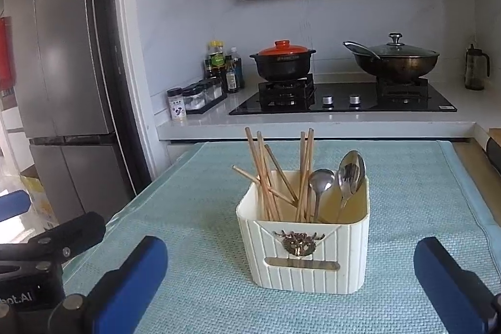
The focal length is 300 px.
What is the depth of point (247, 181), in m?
0.683
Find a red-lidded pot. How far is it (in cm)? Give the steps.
Pixel: (287, 61)
Endpoints: (256, 63), (310, 57)
Size in pixels = √((310 - 256)² + (63 - 57)²) = 54 px
True size ≈ 20.0 cm
Depth = focal length × true size / size in pixels = 300 × 20.0 / 54 = 111.1 cm
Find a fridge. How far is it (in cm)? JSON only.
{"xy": [60, 85], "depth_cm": 94.9}
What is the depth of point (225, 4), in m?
1.291
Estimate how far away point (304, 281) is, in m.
0.364
